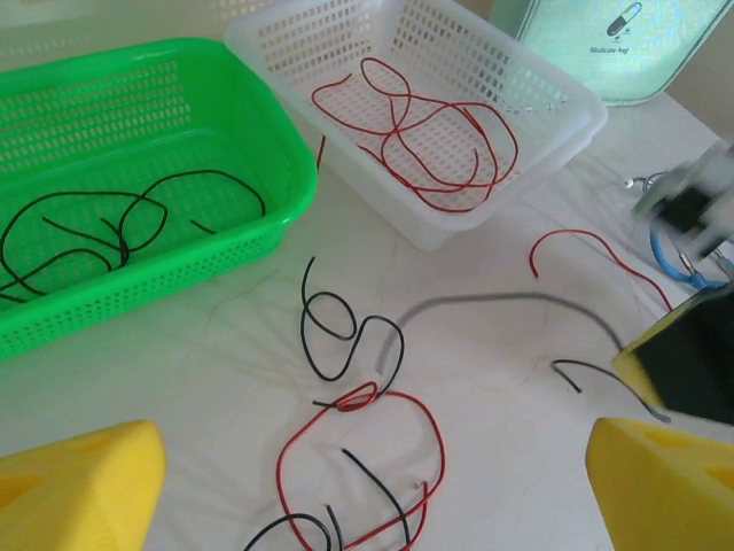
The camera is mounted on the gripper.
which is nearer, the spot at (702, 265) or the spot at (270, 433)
The spot at (270, 433).

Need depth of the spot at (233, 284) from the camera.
433 millimeters.

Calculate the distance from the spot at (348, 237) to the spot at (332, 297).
74 millimeters.

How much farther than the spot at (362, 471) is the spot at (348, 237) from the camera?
114 millimeters.

